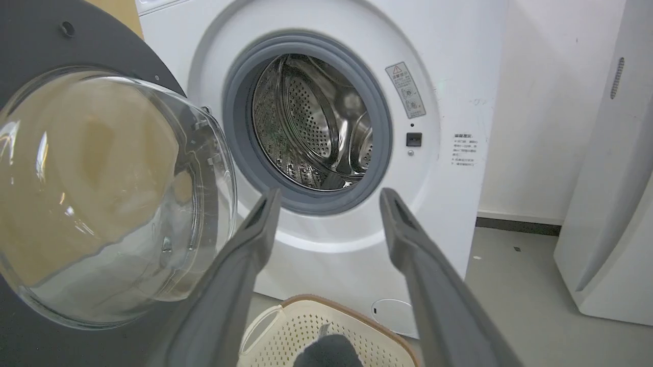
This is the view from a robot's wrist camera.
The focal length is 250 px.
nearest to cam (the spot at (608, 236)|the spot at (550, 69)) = the spot at (608, 236)
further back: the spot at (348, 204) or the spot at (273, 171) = the spot at (273, 171)
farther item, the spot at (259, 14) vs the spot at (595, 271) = the spot at (595, 271)
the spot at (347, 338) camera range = 51 centimetres
